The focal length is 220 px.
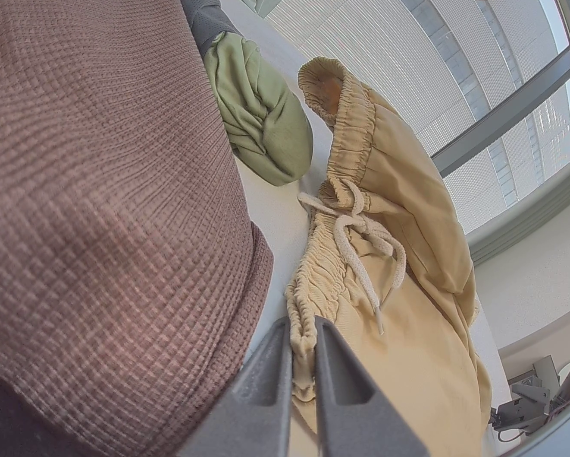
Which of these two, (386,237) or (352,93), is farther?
(386,237)

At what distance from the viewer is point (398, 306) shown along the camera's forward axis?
0.16 meters

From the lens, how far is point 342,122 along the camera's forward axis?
0.14 m

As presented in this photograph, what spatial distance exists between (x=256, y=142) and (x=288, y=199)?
0.146 ft

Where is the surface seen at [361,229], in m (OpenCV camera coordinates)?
(0.053, 0.001, 0.153)

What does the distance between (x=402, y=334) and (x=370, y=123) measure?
161 millimetres

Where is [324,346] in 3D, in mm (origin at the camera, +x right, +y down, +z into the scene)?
(13, 41, 73)

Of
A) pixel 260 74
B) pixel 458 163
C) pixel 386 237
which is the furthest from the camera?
pixel 458 163

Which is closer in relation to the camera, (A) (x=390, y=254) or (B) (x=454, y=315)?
(A) (x=390, y=254)

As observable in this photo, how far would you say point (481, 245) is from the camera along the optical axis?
1439mm

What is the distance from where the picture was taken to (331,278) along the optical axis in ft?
0.40

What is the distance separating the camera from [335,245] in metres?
0.14

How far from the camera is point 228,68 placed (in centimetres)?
12.1

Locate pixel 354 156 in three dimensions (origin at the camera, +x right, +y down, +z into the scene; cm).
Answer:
(5.0, -5.1, 15.1)

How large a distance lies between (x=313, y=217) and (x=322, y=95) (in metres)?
0.11

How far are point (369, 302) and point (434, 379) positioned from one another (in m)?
0.12

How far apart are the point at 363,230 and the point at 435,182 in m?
0.07

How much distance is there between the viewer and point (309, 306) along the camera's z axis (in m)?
0.09

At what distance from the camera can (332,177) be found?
156mm

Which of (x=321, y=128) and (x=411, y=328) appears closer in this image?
(x=411, y=328)

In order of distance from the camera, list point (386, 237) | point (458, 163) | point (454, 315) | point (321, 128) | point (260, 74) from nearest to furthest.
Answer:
1. point (260, 74)
2. point (386, 237)
3. point (454, 315)
4. point (321, 128)
5. point (458, 163)

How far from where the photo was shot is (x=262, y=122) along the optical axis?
5.55 inches

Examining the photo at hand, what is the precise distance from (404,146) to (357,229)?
71mm
